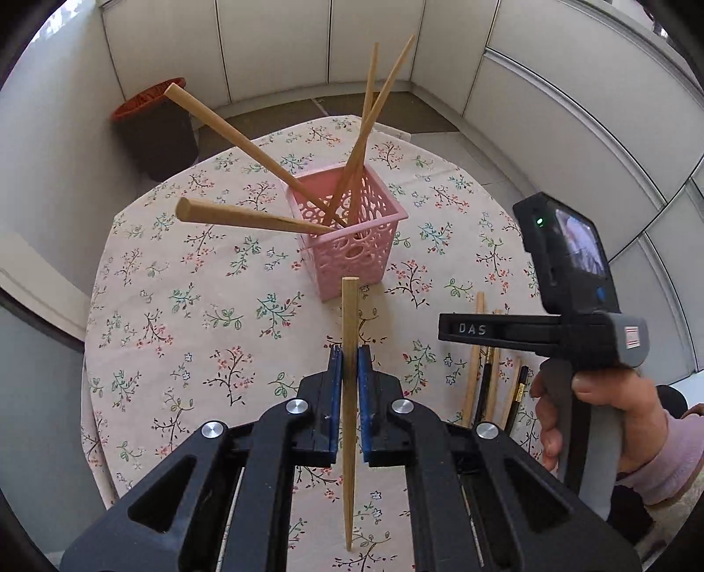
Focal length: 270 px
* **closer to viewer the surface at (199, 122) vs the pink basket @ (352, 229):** the pink basket @ (352, 229)
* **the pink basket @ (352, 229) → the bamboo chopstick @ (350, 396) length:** 10.8 cm
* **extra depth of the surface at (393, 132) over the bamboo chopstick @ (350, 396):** 36.9 cm
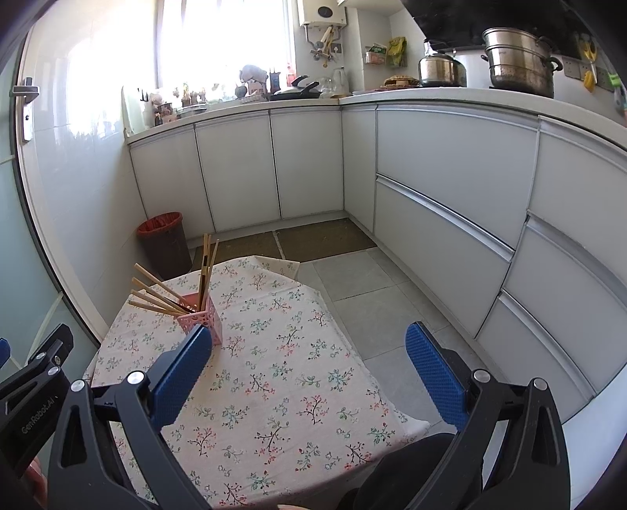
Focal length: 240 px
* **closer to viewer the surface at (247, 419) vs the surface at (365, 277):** the surface at (247, 419)
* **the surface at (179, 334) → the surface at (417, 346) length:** 55.8 cm
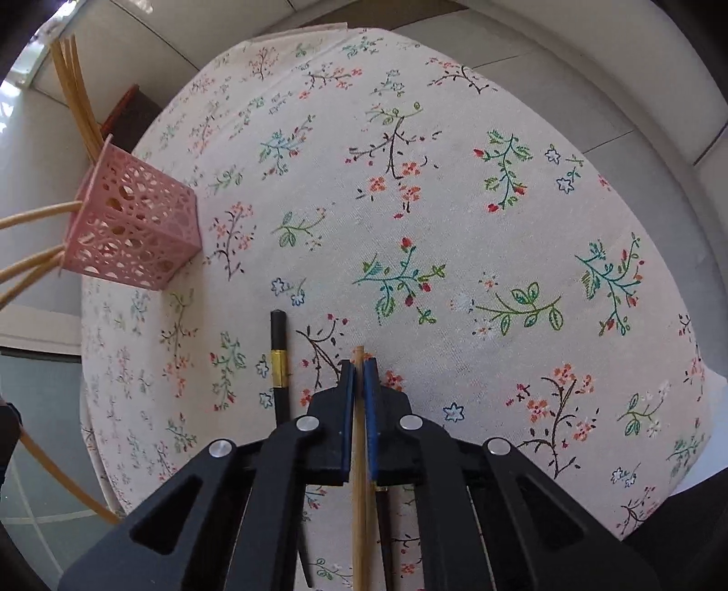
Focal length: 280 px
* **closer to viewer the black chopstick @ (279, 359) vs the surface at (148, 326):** the black chopstick @ (279, 359)
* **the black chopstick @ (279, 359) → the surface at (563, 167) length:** 18.6 cm
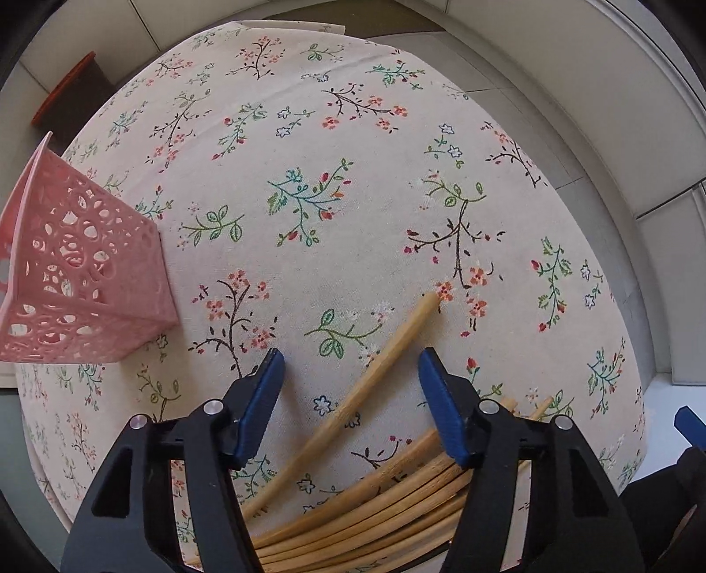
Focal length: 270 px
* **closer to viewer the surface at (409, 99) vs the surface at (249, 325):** the surface at (249, 325)
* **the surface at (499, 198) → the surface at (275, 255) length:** 12.7 cm
